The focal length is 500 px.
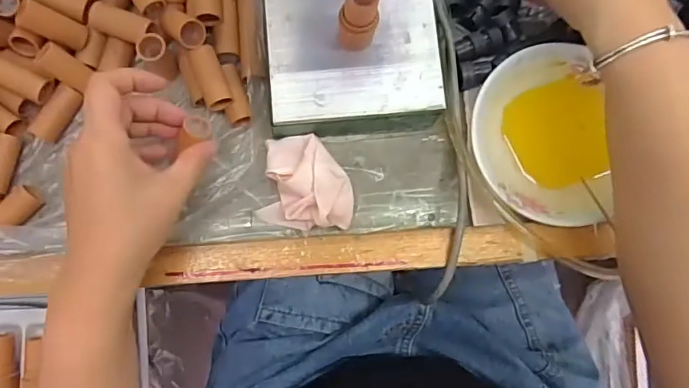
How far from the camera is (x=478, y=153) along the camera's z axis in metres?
0.371

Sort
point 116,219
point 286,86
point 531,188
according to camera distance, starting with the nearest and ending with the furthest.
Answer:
point 116,219, point 286,86, point 531,188

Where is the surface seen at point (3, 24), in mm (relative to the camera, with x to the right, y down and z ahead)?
(-261, -129, 357)

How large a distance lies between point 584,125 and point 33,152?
426 millimetres

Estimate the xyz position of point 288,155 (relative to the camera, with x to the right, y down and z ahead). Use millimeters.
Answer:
(-42, -29, 369)

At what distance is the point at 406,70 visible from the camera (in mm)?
353

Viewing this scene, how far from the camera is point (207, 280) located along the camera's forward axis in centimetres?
35.1

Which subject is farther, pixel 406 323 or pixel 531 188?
pixel 406 323

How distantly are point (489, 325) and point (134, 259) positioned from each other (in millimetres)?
329

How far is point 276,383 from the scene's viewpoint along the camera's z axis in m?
0.419

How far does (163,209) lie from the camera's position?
0.296m

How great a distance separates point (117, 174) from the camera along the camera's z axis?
277 millimetres

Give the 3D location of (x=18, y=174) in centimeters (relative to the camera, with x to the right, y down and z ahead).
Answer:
(-25.7, -1.5, 37.1)

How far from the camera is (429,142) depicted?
0.401 meters

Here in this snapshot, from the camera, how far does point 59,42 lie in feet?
1.170

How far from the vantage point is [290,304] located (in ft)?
1.446

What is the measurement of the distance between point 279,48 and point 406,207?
0.153 meters

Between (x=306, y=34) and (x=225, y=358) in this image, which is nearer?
(x=306, y=34)

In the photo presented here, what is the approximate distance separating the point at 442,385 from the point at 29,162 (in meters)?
0.399

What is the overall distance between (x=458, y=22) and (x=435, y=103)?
101 millimetres

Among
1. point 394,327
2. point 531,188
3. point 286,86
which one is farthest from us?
point 394,327

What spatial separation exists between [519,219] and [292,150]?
0.173 metres

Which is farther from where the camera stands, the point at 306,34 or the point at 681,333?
the point at 306,34
